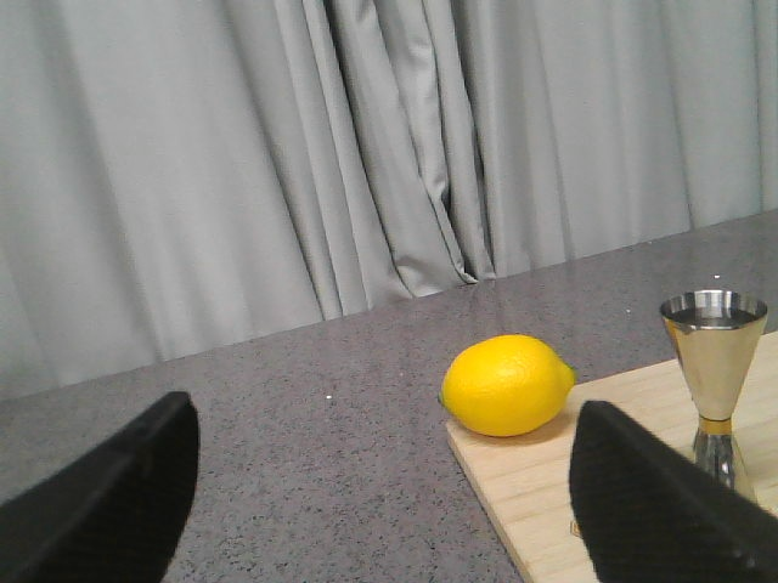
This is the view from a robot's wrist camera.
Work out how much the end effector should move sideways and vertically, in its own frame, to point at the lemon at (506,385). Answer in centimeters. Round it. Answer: It's 8 centimeters right and 13 centimeters down.
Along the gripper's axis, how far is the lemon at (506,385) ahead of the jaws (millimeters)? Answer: Looks like 235 millimeters.
